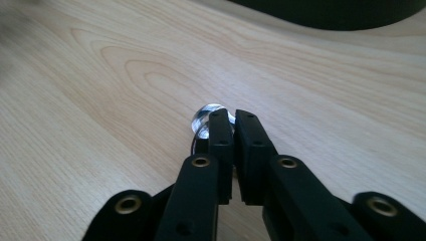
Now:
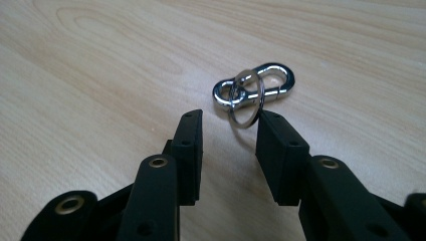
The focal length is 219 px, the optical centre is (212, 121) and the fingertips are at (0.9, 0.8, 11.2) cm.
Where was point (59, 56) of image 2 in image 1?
[130, 121]
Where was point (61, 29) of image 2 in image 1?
[131, 87]
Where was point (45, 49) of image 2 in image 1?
[115, 111]
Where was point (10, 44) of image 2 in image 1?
[80, 102]
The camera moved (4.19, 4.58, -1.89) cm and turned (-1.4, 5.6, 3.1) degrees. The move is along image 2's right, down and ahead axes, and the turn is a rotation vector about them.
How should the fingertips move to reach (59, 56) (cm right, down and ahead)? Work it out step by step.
Same point in image 1: (130, 121)
Lens distortion: small
Without the rotation = (130, 121) rotated by (1.4, -5.6, -3.1) degrees = (105, 121)
Shift in y = 121 - 56 = 65 px
Pixels from centre = 121 - 121 = 0 px
Depth = (focal length · move down - pixels from centre · move ahead) / shift = (219 · 4.58 - 0 · (-1.89)) / 65 = (1003.02 - 0) / 65 = 1003.02 / 65 = 15.4 cm
Right of the camera = (x - centre x) · depth / focal length = (59 - 212) · 15.4 / 219 = -10.8 cm
Down from the camera = (y - centre y) · depth / focal length = (56 - 121) · 15.4 / 219 = -4.6 cm
From the fingertips = (right, down, depth) - fingertips = (-10.8, -4.6, 15.4) - (0.9, 0.8, 11.2) = (-11.7, -5.4, 4.2) cm
Between the fingers? no
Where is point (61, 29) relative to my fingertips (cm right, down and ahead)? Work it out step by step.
Same point in image 1: (131, 87)
Lens distortion: small
Without the rotation = (131, 87) rotated by (1.4, -5.6, -3.1) degrees = (103, 85)
Shift in y = 85 - 29 = 56 px
Pixels from centre = 85 - 121 = -36 px
Depth = (focal length · move down - pixels from centre · move ahead) / shift = (219 · 4.58 - (-36) · (-1.89)) / 56 = (1003.02 - 68.04) / 56 = 934.98 / 56 = 16.7 cm
Right of the camera = (x - centre x) · depth / focal length = (61 - 212) · 16.7 / 219 = -11.5 cm
Down from the camera = (y - centre y) · depth / focal length = (29 - 121) · 16.7 / 219 = -7.0 cm
From the fingertips = (right, down, depth) - fingertips = (-11.5, -7.0, 16.7) - (0.9, 0.8, 11.2) = (-12.4, -7.8, 5.5) cm
Between the fingers? no
